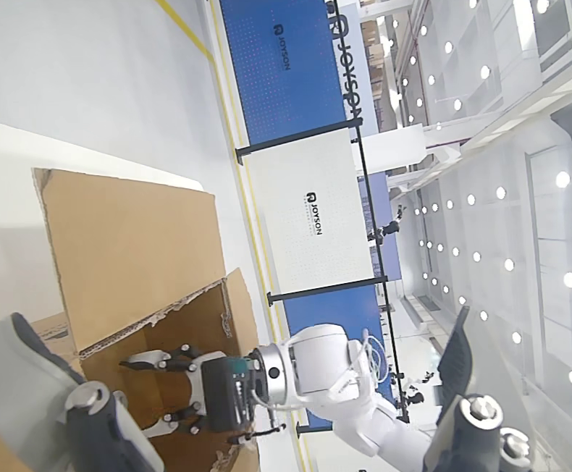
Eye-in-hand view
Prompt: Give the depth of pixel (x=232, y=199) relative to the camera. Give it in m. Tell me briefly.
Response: 3.06 meters from the camera.

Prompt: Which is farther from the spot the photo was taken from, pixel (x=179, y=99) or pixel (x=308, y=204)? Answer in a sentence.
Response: That would be pixel (x=308, y=204).

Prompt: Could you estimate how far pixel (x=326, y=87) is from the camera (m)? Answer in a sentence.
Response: The camera is 3.19 meters from pixel (x=326, y=87).

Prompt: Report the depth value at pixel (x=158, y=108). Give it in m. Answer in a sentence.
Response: It's roughly 2.13 meters from the lens.

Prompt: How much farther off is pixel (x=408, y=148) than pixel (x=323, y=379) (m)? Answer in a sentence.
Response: Pixel (x=408, y=148) is farther by 5.16 meters.

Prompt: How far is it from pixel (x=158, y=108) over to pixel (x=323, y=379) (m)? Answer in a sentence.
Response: I get 2.09 meters.

